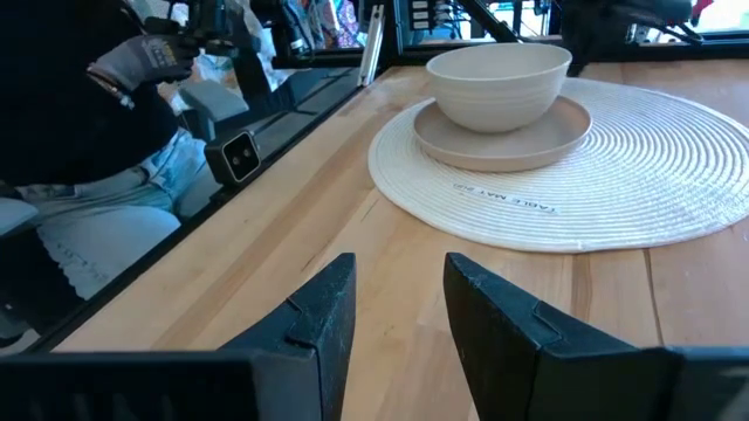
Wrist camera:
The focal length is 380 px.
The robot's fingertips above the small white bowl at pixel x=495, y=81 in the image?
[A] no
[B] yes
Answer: [A]
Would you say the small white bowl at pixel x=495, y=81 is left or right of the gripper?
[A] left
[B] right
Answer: [B]
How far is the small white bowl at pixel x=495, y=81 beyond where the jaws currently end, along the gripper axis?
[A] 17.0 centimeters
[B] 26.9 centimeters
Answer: [B]
